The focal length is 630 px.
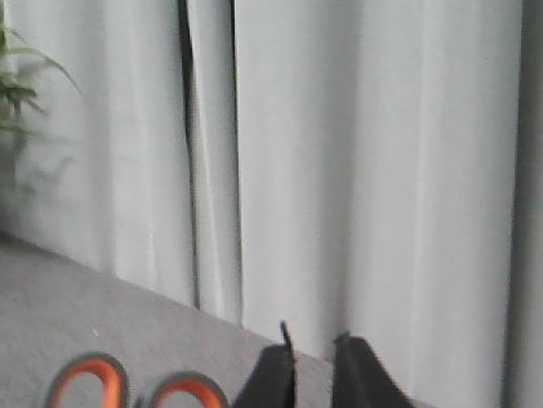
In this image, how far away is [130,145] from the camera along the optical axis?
71.7 centimetres

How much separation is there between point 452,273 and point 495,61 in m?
0.150

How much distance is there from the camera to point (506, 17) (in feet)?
1.312

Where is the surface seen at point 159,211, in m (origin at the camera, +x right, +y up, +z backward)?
(-0.115, -0.007, -0.661)

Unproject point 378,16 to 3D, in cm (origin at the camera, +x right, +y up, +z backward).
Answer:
(8.6, 15.0, -50.4)

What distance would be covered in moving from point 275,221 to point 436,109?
0.193 m

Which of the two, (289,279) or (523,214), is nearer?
(523,214)

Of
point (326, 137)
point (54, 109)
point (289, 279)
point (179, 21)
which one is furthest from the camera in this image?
point (54, 109)

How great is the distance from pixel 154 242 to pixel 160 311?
0.076 meters

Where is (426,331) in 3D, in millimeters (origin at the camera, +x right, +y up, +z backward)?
(118, -97, -474)

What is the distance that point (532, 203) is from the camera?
16.97 inches

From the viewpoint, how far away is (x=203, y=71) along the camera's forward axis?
1.892 feet

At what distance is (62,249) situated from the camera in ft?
2.769

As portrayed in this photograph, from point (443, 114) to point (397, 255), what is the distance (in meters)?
0.135

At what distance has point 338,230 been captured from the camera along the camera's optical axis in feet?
1.813

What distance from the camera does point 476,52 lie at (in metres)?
0.404

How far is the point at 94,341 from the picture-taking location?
1.989 feet

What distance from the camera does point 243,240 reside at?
0.593m

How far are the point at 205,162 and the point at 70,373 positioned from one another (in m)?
0.392

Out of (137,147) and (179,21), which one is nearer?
(179,21)

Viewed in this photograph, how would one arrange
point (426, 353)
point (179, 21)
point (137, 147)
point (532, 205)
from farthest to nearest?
point (137, 147) > point (179, 21) > point (426, 353) > point (532, 205)

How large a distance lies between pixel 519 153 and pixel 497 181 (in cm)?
2.7

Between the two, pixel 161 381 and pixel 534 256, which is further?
pixel 534 256
